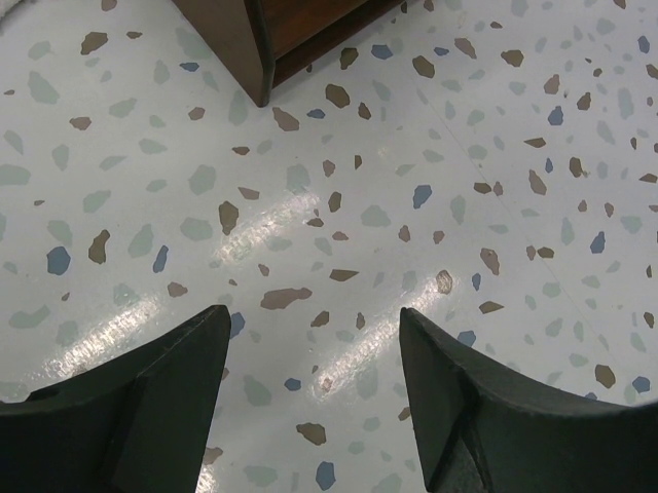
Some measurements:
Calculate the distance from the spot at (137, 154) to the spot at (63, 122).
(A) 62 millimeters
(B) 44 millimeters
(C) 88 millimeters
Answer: B
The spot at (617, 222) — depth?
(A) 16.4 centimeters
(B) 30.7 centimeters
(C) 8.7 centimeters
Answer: B
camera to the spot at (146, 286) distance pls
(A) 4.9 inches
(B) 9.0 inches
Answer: B
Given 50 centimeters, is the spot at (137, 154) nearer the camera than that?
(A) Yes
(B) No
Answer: A
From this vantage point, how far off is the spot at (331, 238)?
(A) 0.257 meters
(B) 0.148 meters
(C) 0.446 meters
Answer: A
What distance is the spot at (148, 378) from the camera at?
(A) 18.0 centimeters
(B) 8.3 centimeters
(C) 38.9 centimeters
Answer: B
